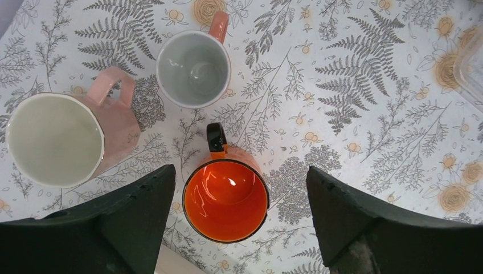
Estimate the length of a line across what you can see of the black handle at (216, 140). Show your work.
Physical span ≈ 3.0 cm
Opposite edges: (213, 123), (219, 152)
Span in pixels = √((219 − 213)² + (152 − 123)²) = 30 px
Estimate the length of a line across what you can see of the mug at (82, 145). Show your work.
Physical span ≈ 7.3 cm
Opposite edges: (63, 94), (94, 177)
Span in pixels = √((94 − 63)² + (177 − 94)²) = 89 px
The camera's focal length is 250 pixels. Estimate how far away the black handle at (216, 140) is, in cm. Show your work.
Depth = focal length × physical span ÷ span in pixels = 250 × 3.0 ÷ 30 = 25.0 cm
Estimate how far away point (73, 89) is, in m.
0.309
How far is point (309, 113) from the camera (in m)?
0.316
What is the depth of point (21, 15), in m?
0.294
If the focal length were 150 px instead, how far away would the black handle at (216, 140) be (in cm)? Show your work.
Depth = focal length × physical span ÷ span in pixels = 150 × 3.0 ÷ 30 = 15.0 cm
